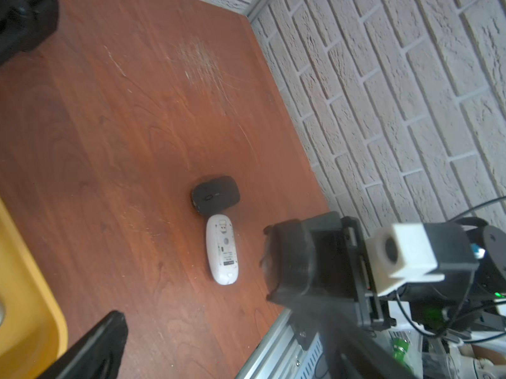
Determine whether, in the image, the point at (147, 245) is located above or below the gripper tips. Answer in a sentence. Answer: In the image, the point at (147, 245) is above the gripper tips.
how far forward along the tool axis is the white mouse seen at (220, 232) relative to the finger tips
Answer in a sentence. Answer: The gripper's remaining advance to be level with the white mouse seen at (220, 232) is 9.5 inches.
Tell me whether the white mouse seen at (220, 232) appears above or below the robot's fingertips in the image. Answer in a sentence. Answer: In the image, the white mouse seen at (220, 232) is above the robot's fingertips.
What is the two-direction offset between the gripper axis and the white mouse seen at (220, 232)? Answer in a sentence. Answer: The in-plane displacement from the gripper axis to the white mouse seen at (220, 232) amounts to 0.3 inches to the left and 5.2 inches down.
